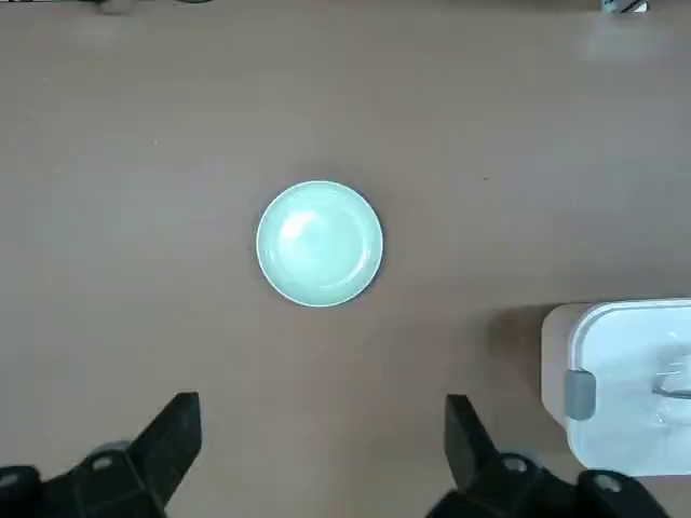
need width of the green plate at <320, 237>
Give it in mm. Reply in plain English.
Edge to edge, the green plate at <320, 237> spans 201 mm.
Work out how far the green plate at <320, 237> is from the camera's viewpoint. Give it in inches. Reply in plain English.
Seen from the camera, the green plate at <320, 237> lies at a depth of 26.9 in.
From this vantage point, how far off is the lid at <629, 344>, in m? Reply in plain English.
The lid at <629, 344> appears at a camera distance of 0.551 m.
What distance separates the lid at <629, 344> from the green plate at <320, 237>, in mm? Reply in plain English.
The distance separating the lid at <629, 344> and the green plate at <320, 237> is roughly 464 mm.
